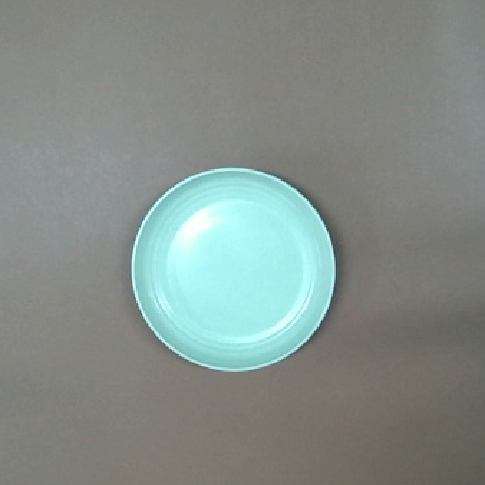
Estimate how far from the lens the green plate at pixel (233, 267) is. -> Approx. 565 millimeters.
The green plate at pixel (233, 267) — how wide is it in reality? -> Approx. 201 millimeters.
